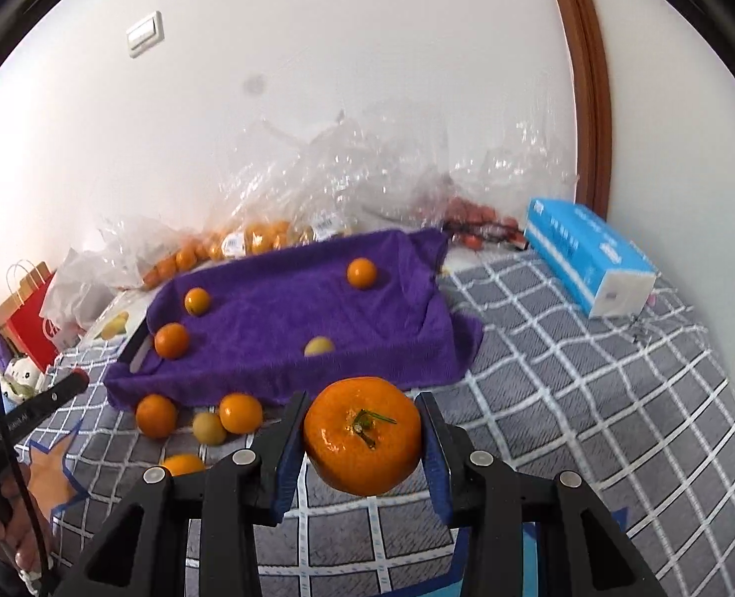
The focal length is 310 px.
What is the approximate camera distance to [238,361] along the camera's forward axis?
26.8 cm

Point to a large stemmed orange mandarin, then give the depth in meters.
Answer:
(362, 434), 0.087 meters

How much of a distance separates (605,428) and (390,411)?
0.17 meters

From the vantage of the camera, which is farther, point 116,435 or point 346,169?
point 346,169

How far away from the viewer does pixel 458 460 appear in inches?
2.87

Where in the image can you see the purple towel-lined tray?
(407, 341)

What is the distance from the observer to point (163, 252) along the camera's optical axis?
445 mm

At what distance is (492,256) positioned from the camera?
366 mm

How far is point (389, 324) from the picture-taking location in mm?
277

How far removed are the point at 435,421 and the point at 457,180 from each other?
42.8 centimetres

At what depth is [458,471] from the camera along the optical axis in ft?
0.23

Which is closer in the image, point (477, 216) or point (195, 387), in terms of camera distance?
point (195, 387)

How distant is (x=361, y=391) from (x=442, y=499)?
0.152ft

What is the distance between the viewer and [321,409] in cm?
9.5

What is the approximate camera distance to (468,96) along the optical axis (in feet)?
1.39

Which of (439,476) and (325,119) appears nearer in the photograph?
(439,476)

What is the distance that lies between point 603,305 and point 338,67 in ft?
1.65

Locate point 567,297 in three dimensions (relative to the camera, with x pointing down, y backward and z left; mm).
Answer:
(-5, -254, -196)

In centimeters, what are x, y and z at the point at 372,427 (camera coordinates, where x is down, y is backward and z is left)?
(4.0, -9.0, -0.2)
